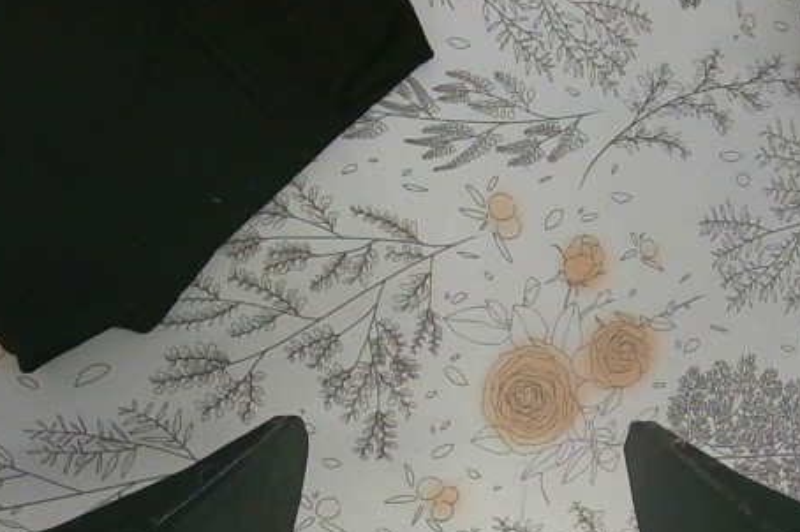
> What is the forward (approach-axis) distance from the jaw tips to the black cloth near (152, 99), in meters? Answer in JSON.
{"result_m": 0.108}
